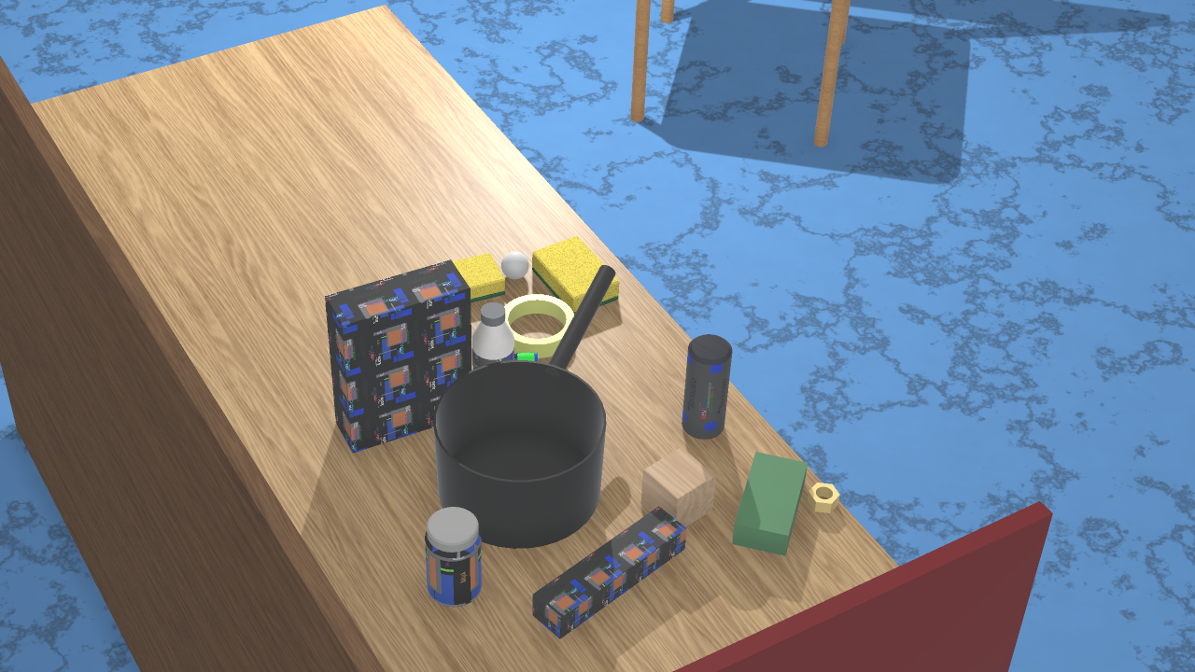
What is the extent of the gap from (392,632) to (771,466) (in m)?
0.49

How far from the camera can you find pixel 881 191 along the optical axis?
373.8 centimetres

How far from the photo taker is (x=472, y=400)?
2.27 meters

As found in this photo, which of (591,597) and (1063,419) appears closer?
(591,597)

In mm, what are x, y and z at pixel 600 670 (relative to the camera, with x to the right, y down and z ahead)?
(4, 365, 2059)

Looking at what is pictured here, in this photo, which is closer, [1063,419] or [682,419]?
[682,419]

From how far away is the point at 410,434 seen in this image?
7.598 ft

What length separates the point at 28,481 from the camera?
3094 mm

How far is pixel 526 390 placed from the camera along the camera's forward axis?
89.85 inches

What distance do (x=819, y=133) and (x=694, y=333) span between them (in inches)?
25.21

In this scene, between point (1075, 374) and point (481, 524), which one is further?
point (1075, 374)

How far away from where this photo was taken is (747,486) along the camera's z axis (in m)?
2.22

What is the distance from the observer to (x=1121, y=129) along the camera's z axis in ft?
12.86

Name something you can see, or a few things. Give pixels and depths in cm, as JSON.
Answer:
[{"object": "sponge", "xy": [570, 272], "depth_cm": 250.4}]

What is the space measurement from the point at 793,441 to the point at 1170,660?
70.9 cm

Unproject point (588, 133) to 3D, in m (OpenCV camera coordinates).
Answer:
(-0.018, -0.412, 3.852)

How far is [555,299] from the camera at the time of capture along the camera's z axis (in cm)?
247.7

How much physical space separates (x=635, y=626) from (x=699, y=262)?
1532 millimetres
